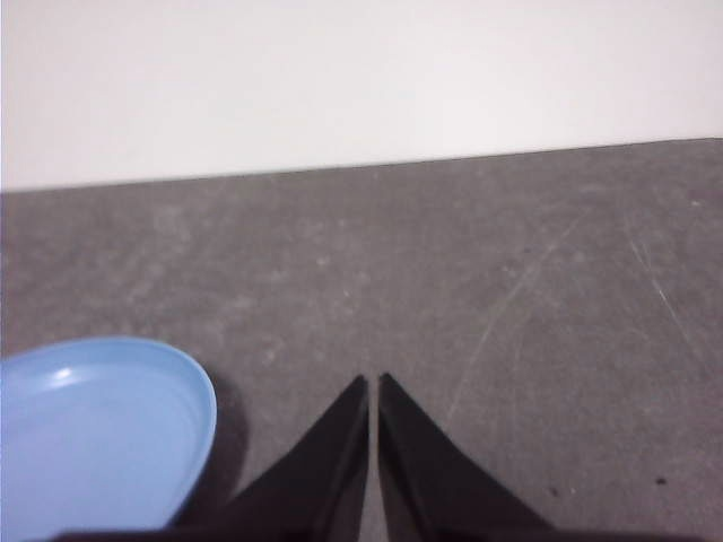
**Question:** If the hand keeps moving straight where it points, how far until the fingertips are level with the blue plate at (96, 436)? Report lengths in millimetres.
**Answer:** Roughly 136 millimetres.

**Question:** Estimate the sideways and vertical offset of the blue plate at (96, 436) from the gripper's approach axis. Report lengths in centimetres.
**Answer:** 15.8 centimetres to the left; 12.4 centimetres down.

